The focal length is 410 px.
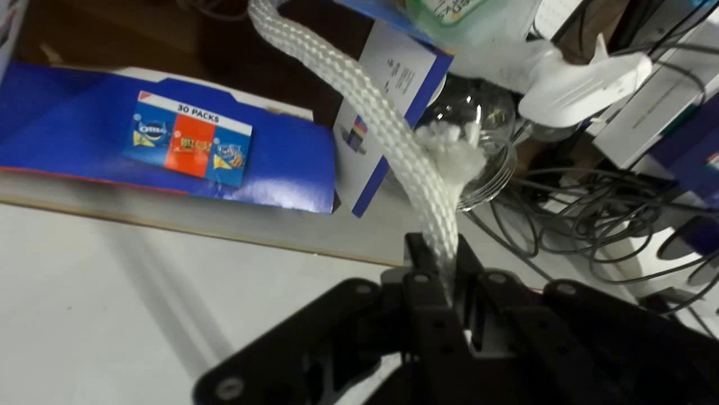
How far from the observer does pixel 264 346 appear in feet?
0.312

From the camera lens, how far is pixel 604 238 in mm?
869

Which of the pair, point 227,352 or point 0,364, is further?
point 227,352

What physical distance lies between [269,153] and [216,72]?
19.7 centimetres

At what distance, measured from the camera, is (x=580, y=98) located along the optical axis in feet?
1.086

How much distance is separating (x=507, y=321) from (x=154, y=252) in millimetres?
262

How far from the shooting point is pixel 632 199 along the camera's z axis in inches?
32.66

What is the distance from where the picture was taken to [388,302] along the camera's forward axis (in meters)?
0.123

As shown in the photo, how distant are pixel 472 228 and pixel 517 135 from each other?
0.167 meters

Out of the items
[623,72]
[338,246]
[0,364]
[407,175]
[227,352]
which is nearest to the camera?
[407,175]

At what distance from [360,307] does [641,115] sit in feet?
2.334

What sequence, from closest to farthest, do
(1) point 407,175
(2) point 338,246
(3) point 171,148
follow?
(1) point 407,175
(3) point 171,148
(2) point 338,246

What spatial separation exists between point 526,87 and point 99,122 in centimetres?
34.1

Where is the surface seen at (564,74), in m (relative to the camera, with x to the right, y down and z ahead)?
(0.168, -0.107, 0.341)

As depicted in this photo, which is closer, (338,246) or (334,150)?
(334,150)

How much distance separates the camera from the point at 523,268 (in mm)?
711

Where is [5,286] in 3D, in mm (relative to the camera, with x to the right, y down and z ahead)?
(-191, 44, 221)

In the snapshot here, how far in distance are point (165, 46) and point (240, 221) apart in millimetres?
221

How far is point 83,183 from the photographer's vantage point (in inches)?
11.56

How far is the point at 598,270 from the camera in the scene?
89.0cm

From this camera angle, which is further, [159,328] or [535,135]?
[535,135]

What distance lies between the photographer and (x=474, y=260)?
0.143 m

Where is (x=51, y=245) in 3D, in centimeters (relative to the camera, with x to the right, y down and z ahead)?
(-18.8, 2.5, 25.0)
